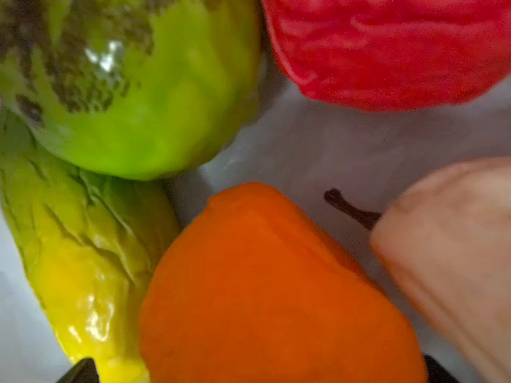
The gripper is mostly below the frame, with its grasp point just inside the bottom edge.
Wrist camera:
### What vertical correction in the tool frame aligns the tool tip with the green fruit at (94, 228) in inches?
1.1 up

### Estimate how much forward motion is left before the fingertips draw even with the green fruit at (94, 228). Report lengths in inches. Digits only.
1.0

